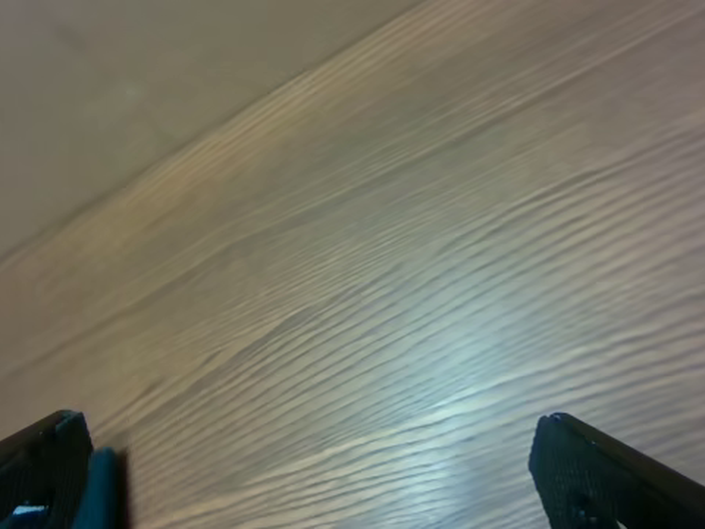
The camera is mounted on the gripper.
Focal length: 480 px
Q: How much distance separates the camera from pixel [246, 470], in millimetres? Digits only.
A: 406
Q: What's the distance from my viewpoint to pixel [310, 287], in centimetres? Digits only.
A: 44.2
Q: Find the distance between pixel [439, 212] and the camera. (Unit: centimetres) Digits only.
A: 42.7
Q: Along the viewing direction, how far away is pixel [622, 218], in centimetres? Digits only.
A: 38.1
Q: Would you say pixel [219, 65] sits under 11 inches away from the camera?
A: no
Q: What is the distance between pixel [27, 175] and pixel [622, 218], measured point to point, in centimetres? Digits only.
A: 58.5
